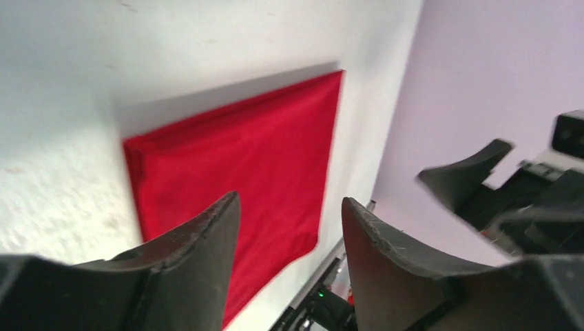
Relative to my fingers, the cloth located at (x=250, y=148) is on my left.
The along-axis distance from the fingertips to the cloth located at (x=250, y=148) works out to 7.8 centimeters.
